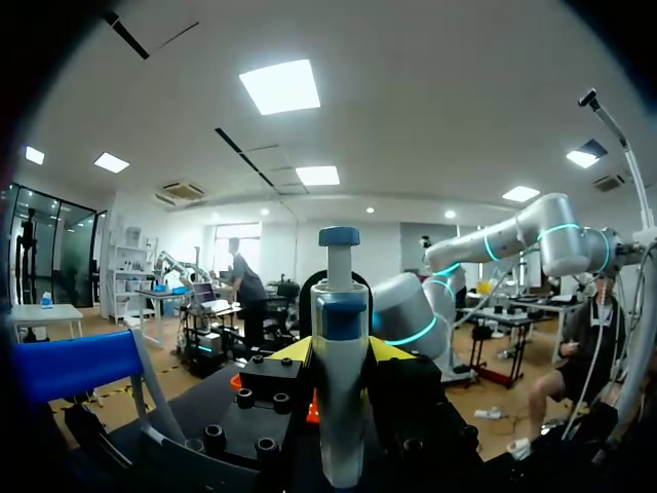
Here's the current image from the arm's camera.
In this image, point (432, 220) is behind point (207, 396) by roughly 4.6 metres.
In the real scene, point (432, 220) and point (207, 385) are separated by 5.5 metres, point to point.
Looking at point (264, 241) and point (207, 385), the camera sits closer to point (207, 385).
